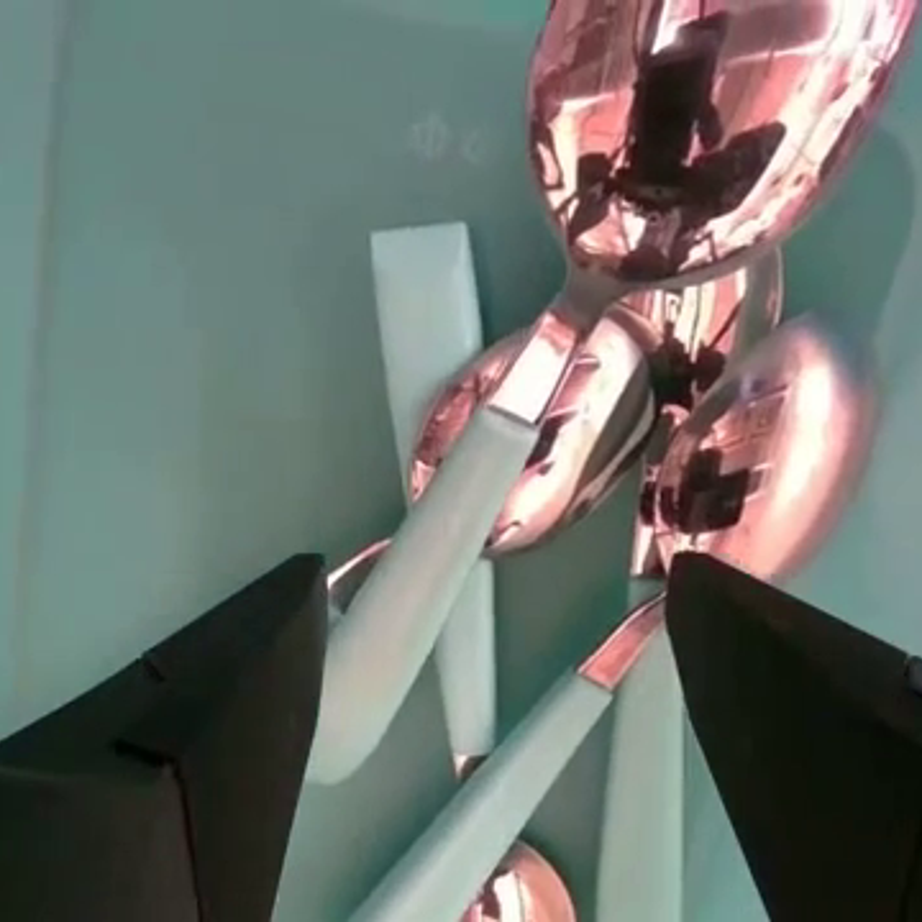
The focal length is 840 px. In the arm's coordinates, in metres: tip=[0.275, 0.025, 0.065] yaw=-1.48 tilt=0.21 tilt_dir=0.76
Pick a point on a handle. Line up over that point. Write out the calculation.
Handle: at (446, 866)
Where the gripper would land: (531, 495)
Offset right in the picture ≈ -0.017 m
Offset up in the picture ≈ -0.084 m
Picture right, in the arm's axes = (cos(yaw), sin(yaw)) = (cos(-1.48), sin(-1.48)) = (0.091, -0.996)
Picture up, in the arm's axes = (-sin(yaw), cos(yaw)) = (0.996, 0.091)
Move = offset right × picture right + offset up × picture up = -0.017 × (0.091, -0.996) + (-0.084) × (0.996, 0.091) = (-0.085, 0.009) m
Target = tip + move = (0.275, 0.025) + (-0.085, 0.009) = (0.190, 0.034) m
Distance to move = √((-0.085)² + 0.009²) = 0.085 m
Lined up before the move (within 0.02 m)? 0.085 ≥ 0.02, so no
